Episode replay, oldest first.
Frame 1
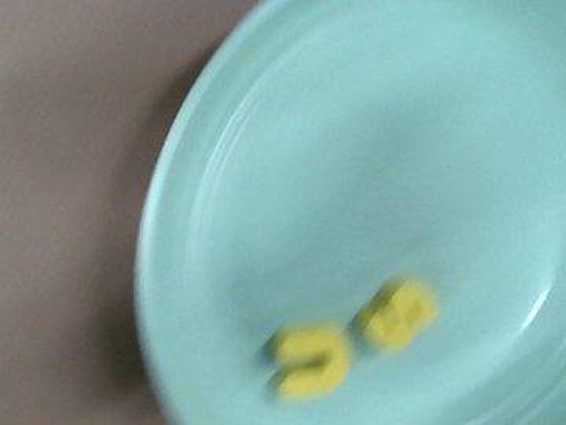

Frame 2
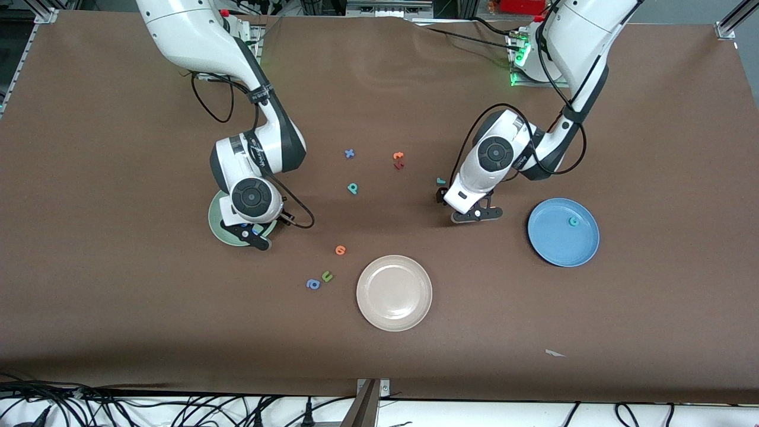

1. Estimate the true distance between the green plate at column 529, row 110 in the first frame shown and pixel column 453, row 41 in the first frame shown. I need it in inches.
1.5 inches
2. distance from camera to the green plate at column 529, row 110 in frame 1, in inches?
8.3 inches
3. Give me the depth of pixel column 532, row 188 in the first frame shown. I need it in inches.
8.6 inches
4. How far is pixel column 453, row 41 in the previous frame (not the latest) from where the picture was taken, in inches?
7.7 inches
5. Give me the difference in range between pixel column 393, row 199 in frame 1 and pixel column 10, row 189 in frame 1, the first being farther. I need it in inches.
1.2 inches
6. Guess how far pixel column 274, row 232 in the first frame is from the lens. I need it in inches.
7.6 inches
